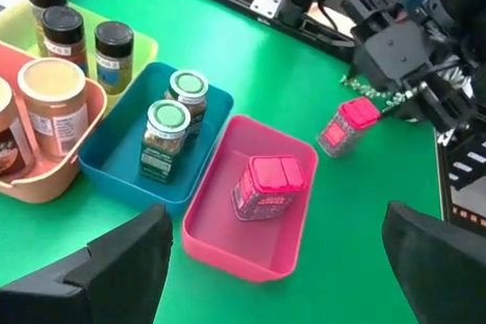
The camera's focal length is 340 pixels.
Query: Pushing the jar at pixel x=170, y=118 from its left side in the image, would it travel toward the middle or the edge of the photo?
Result: the middle
Query: To centre the jar, which direction would be productive to pan, left or right?
Result: left
